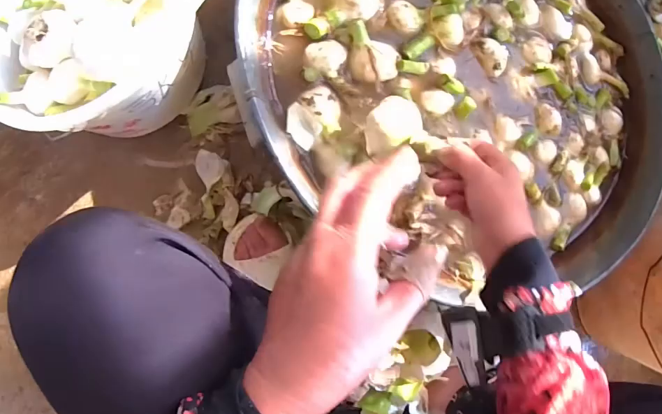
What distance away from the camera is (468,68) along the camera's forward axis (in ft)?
1.704

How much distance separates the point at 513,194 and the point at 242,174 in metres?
0.389

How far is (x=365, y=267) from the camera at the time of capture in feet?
0.751

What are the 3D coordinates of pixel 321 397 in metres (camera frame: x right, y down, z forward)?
(-0.004, 0.099, 0.208)

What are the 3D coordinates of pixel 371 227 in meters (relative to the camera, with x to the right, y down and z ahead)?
(0.023, 0.011, 0.236)

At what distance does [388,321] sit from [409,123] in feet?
0.834

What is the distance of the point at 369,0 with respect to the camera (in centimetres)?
49.5

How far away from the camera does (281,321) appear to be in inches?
9.00

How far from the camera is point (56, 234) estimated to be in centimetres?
20.6

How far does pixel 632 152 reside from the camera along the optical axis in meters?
0.538

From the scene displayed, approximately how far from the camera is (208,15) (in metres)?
0.618

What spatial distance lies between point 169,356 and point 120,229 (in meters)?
0.078

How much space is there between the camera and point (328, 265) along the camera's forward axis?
8.87 inches

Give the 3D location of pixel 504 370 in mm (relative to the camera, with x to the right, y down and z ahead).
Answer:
(143, 126, 307)

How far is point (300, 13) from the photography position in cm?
48.2
